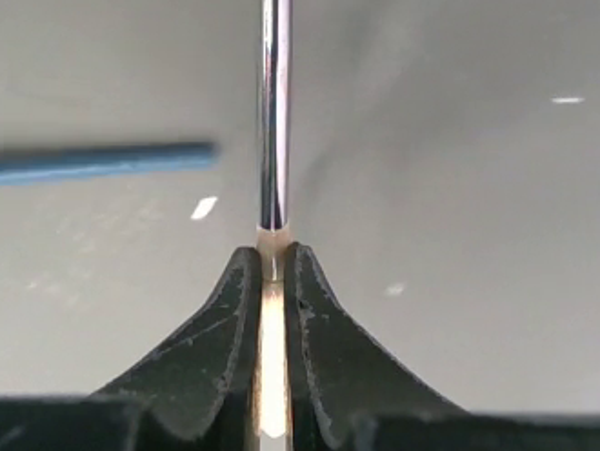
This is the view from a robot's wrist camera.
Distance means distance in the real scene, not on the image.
how far apart the point at (111, 155) and the point at (359, 315)
Answer:
0.090 m.
How far away does the point at (184, 410) sit from the point where this was shot?
Answer:
0.070 m.
What is the distance between the camera and the point at (359, 315)?
Answer:
0.215 m.
